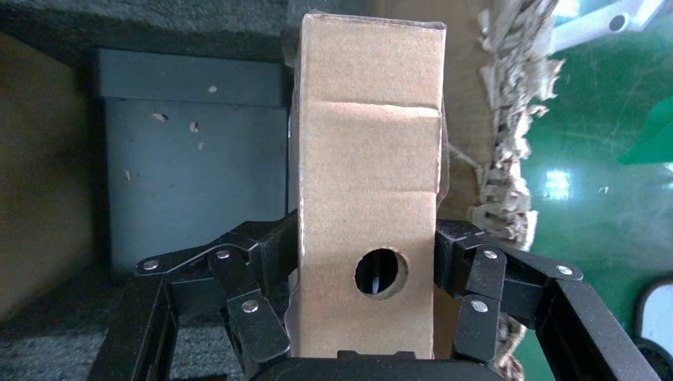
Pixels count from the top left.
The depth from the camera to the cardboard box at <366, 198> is 12.7 centimeters.
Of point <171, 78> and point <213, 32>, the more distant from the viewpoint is point <171, 78>.
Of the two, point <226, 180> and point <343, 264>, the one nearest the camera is point <343, 264>.
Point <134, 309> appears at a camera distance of 8.4 centimeters.
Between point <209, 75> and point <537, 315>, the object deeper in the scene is point <209, 75>.
